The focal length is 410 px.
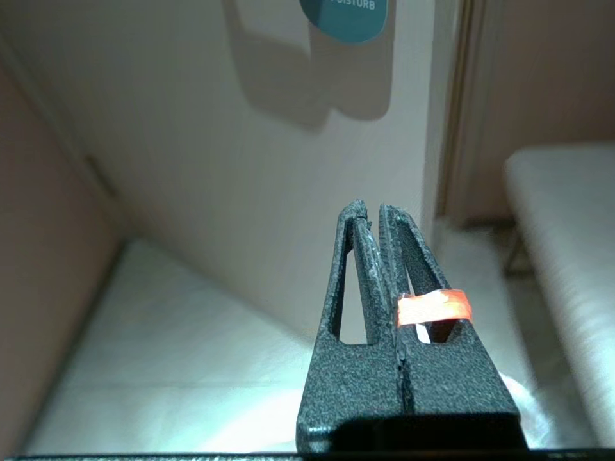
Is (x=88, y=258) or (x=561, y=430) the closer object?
(x=561, y=430)

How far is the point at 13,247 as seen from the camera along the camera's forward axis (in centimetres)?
112.2

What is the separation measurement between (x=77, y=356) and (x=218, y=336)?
393 mm

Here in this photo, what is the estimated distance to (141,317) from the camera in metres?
1.266

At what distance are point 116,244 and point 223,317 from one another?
0.527 m

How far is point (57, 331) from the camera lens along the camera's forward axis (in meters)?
1.261

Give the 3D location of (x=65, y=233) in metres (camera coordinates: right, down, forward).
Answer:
(-0.722, 0.009, 1.306)

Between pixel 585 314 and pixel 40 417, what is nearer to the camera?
pixel 585 314

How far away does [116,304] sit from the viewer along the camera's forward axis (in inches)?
51.49

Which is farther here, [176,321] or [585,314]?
[176,321]

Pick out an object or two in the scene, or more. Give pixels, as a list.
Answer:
- orange hem (433, 308)

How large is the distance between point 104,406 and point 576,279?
115.6 cm

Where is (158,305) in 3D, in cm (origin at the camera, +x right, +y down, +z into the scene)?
(-44.3, 22.7, 128.5)

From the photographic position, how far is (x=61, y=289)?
1.285m

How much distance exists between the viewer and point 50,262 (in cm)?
124.8

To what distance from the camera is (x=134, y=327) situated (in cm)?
124.6

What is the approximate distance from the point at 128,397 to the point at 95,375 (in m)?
0.126

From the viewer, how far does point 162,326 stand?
4.059 feet
